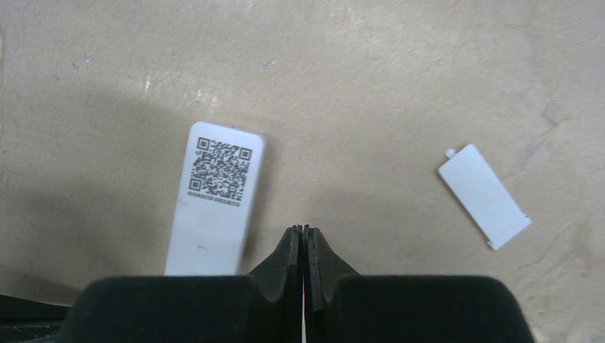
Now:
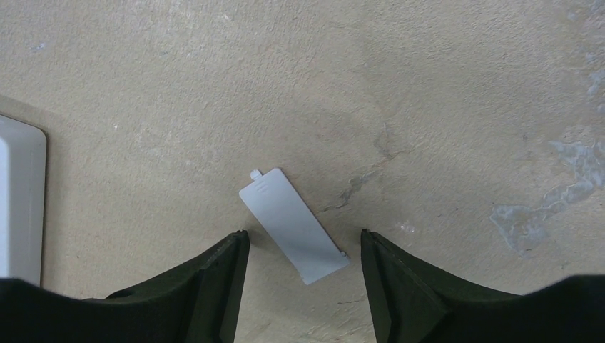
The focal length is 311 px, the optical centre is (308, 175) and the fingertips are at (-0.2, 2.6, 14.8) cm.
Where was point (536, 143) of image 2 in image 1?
out of view
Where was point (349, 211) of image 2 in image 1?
[525, 176]
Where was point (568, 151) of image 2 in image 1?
out of view
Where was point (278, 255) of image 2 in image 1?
[467, 226]
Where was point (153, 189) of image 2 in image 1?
[357, 179]
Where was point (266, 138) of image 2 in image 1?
[457, 120]
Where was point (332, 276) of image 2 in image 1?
[514, 239]
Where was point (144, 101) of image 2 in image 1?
[357, 99]
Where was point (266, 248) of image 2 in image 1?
[457, 220]
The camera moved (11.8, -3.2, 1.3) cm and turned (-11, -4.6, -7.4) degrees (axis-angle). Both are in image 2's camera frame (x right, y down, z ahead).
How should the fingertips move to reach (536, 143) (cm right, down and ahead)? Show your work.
In image 1: out of view, so can't triangulate
Depth by eye ≈ 13.2 cm
Right of the camera = (x − centre x) × depth ÷ focal length = (536 − 308) × 13.2 ÷ 311 = 9.7 cm
Down from the camera = (y − centre y) × depth ÷ focal length = (143 − 175) × 13.2 ÷ 311 = -1.4 cm
Offset = (right, down, depth) − fingertips = (9.7, -1.4, 13.2) − (-0.2, 2.6, 14.8) = (9.9, -4.0, -1.6) cm
If I closed now, would that point be between the fingertips? no
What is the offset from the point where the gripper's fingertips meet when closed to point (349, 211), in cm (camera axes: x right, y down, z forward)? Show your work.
In image 1: (525, 176)
Lens distortion: small
With the camera's turn undone = (525, 176) rotated by (11, 4.6, 7.4) degrees = (569, 146)
Parallax in x = 569 − 349 = 220 px
Pixels from centre = 569 − 308 = 261 px
Depth = (focal length × move right − pixels from centre × move ahead) ÷ parallax = (311 × 11.8 − 261 × 1.3) ÷ 220 = (3669.8 − 339.3) ÷ 220 = 3330.5 ÷ 220 = 15.1 cm
Right of the camera = (x − centre x) × depth ÷ focal length = (349 − 308) × 15.1 ÷ 311 = 2.0 cm
Down from the camera = (y − centre y) × depth ÷ focal length = (211 − 175) × 15.1 ÷ 311 = 1.7 cm
Offset = (right, down, depth) − fingertips = (2.0, 1.7, 15.1) − (-0.2, 2.6, 14.8) = (2.2, -0.9, 0.3) cm
If I closed now, would that point be between the fingertips? maybe
